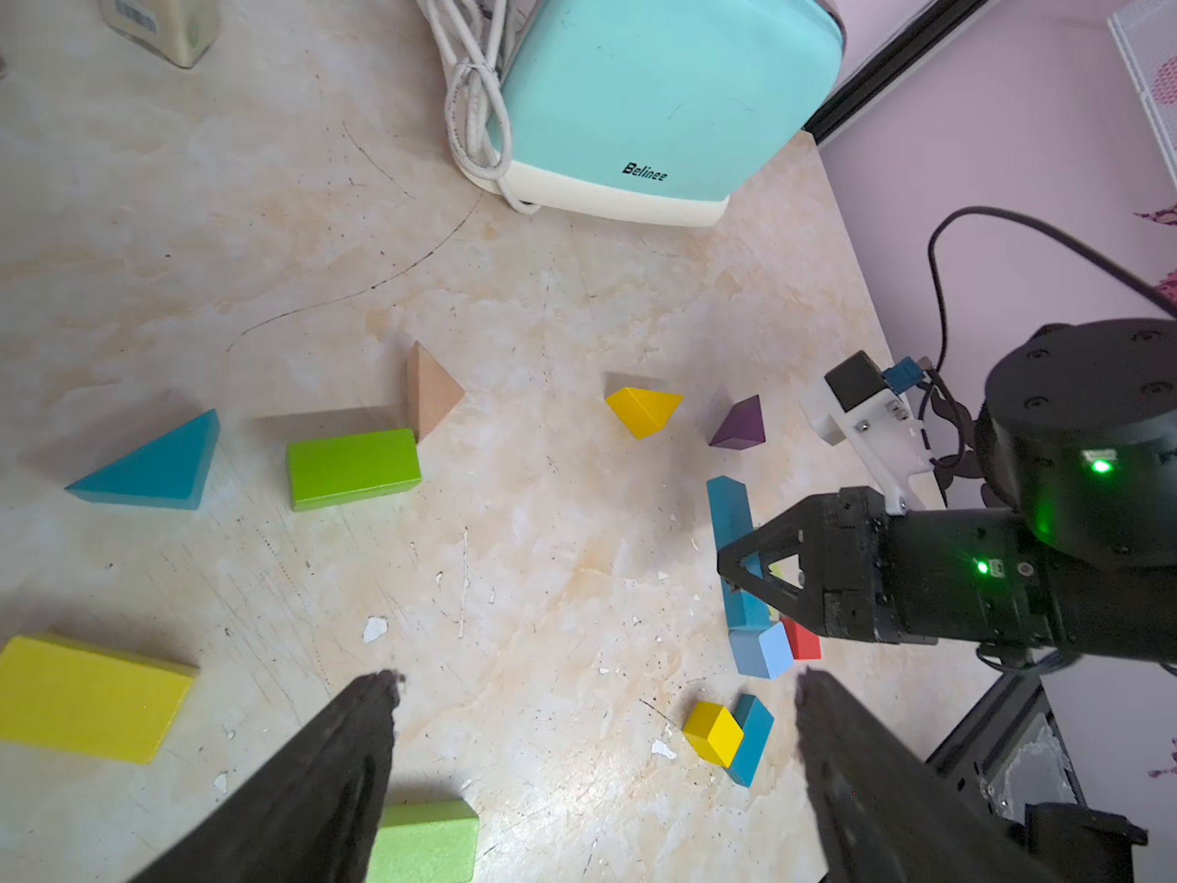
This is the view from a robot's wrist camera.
Query: Measure the width of the green bar at (351, 466) from the image. Spell it out.
Result: Three centimetres.
Query: The teal wedge at (157, 466) and the tan wedge at (434, 390): distance? Spell it out.
Result: Thirteen centimetres.
